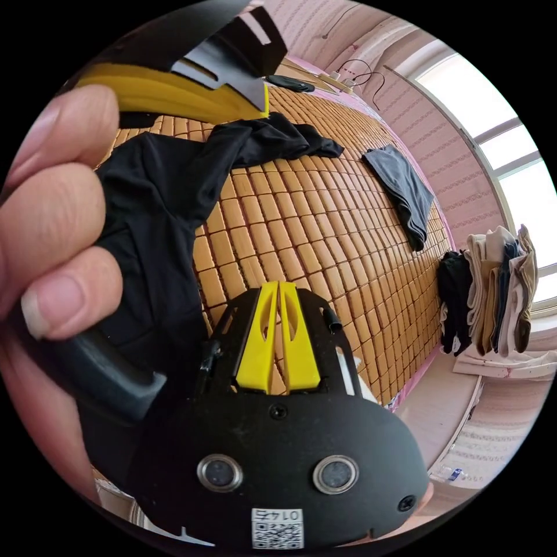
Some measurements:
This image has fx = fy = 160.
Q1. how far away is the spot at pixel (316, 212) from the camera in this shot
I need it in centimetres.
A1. 17.7 centimetres

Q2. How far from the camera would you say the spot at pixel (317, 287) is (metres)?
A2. 0.163 metres

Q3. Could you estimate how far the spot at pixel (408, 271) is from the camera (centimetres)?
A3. 21.8 centimetres

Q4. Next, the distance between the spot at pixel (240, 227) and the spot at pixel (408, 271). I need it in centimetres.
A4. 26.7 centimetres

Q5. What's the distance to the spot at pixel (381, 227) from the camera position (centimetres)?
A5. 21.2 centimetres

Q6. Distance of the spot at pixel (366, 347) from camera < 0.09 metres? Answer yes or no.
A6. no

